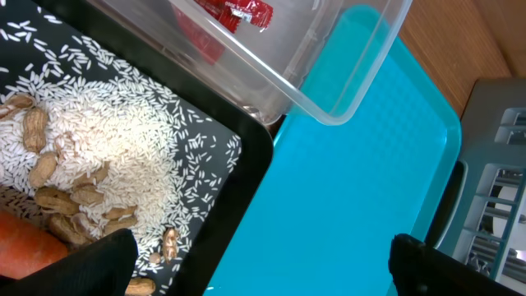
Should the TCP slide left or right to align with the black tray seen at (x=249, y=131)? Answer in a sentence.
That's left.
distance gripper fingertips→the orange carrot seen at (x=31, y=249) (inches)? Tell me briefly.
Roughly 6.2 in.
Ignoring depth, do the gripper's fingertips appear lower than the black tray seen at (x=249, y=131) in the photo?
Yes.
